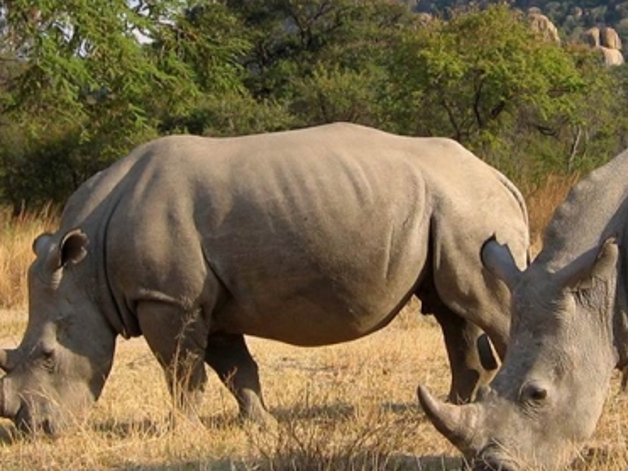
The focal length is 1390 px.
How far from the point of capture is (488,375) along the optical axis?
24.9 feet

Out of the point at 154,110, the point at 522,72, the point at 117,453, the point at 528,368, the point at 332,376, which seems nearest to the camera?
the point at 528,368

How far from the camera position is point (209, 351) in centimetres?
800

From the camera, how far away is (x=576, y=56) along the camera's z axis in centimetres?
3235

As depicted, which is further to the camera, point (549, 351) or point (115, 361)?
point (115, 361)

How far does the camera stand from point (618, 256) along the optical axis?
205 inches

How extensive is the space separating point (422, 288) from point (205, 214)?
1.24 meters

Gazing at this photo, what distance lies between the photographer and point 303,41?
43.7 m

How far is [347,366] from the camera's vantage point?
10098mm

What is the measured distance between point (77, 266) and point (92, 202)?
40cm

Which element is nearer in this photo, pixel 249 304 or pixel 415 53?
pixel 249 304

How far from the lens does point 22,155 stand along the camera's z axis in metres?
31.0

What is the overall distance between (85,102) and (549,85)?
12768 millimetres

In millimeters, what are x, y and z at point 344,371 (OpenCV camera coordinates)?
(216, 963, 9842)

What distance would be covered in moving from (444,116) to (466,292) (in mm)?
16851

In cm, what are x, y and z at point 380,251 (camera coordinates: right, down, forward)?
(34, 8, 726)

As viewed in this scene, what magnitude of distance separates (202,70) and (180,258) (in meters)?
4.77

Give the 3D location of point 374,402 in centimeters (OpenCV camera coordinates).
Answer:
(31, 85, 712)

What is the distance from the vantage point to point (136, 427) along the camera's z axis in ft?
24.3

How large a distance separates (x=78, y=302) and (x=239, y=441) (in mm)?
1242

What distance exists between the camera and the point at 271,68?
4079 centimetres

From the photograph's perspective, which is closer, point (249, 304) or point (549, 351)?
point (549, 351)

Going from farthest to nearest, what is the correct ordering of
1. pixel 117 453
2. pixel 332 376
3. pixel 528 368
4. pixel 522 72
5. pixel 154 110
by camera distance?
1. pixel 154 110
2. pixel 522 72
3. pixel 332 376
4. pixel 117 453
5. pixel 528 368
